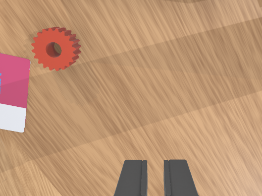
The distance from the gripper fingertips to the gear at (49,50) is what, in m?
Around 0.162m

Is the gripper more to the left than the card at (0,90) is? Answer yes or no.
No

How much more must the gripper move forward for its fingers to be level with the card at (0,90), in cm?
Around 12.8cm

